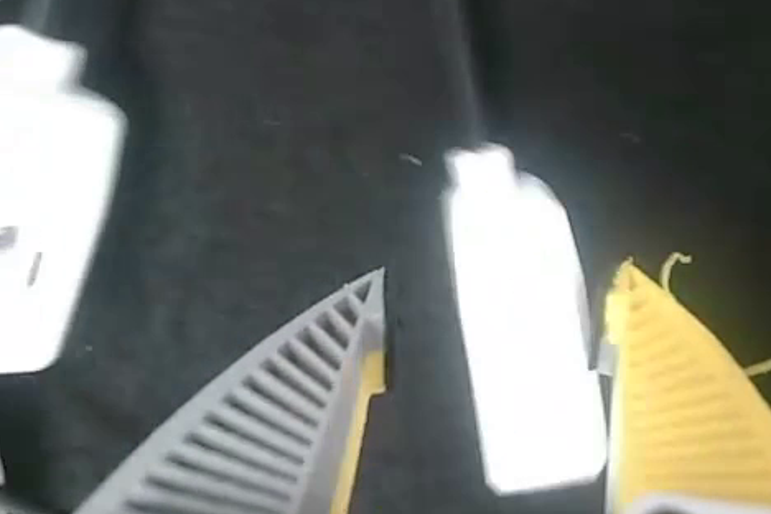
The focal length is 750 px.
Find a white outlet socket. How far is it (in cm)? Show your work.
Position in the image: (27, 239)
Edge pixels: (42, 37), (42, 369)
Apparent size = 369 − 37 = 332 px
Physical size ≈ 5.8 cm
Distance = focal length × physical size ÷ apparent size = 750 × 5.8 ÷ 332 = 13.1 cm
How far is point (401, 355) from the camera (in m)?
0.151
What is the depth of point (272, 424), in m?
0.092
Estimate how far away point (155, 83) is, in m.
0.137
